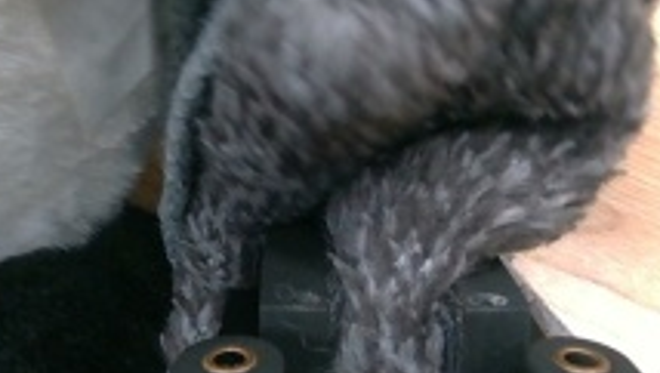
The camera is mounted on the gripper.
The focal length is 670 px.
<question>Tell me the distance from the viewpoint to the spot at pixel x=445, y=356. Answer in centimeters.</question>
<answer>Looks like 7.8cm.</answer>
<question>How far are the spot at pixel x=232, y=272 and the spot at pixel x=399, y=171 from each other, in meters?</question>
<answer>They're about 0.031m apart.</answer>
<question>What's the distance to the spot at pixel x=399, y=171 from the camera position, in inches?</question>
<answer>I'd say 3.2in.</answer>
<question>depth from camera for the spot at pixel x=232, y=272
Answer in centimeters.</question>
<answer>9.6cm.</answer>
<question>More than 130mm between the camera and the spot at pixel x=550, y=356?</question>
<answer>Nope</answer>
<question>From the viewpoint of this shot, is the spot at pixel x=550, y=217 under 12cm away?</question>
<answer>Yep</answer>
